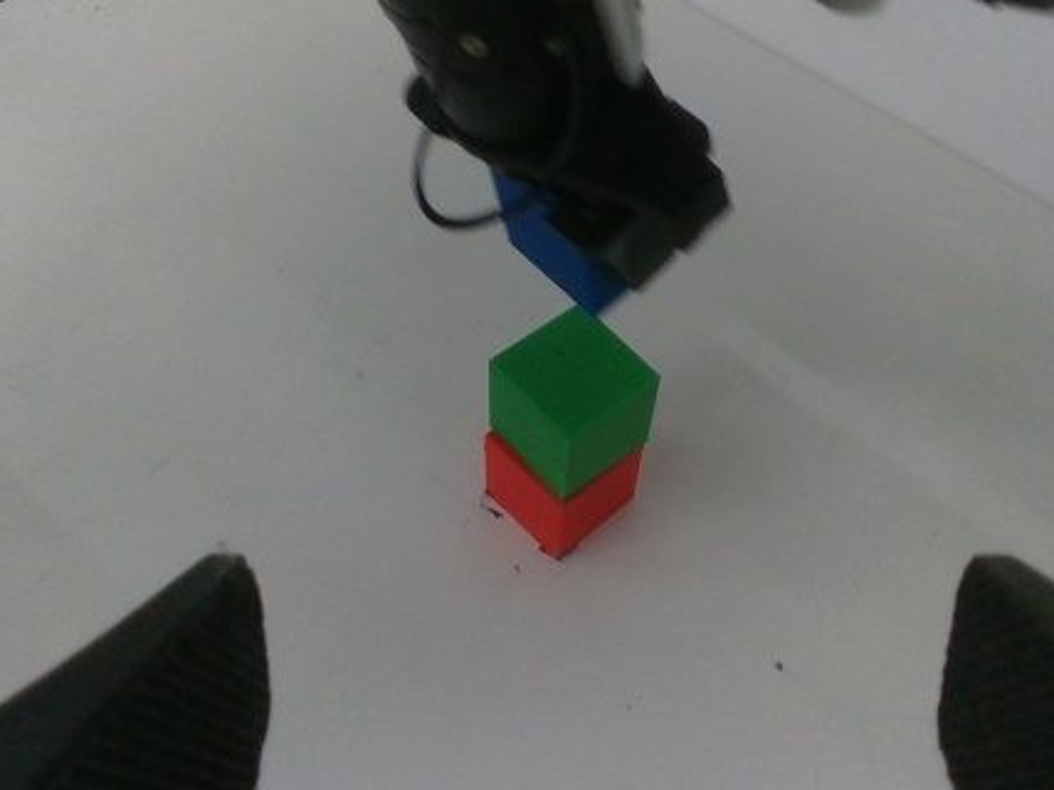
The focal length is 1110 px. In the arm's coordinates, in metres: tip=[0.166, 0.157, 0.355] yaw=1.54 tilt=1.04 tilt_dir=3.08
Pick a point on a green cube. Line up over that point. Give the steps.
Green cube: at (576, 386)
Going straight down, the gripper lands: below the image
Error right in the image ≈ 0.016 m
Error up in the image ≈ 0.213 m
Image right, in the arm's axes = (cos(yaw), sin(yaw)) = (cos(1.54), sin(1.54)) = (0.031, 1.000)
Image up, in the arm's axes = (-sin(yaw), cos(yaw)) = (-1.000, 0.031)
Move = error right · image right + error up · image up = 0.016 · (0.031, 1.000) + 0.213 · (-1.000, 0.031) = (-0.213, 0.023) m
Target = tip + move = (0.166, 0.157) + (-0.213, 0.023) = (-0.047, 0.180) m
Distance to move = √((-0.213)² + 0.023²) = 0.214 m
Lined up before moving (within 0.02 m)? 0.214 ≥ 0.02, so no
